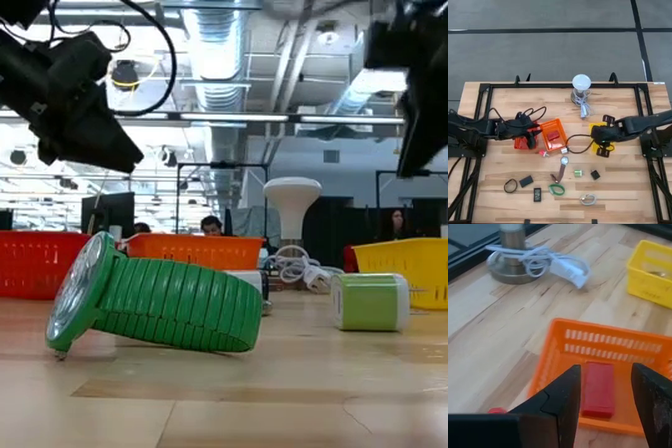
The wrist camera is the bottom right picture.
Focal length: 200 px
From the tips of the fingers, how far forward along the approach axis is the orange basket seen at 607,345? approx. 14.1 centimetres
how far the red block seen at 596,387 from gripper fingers approx. 12.7 centimetres
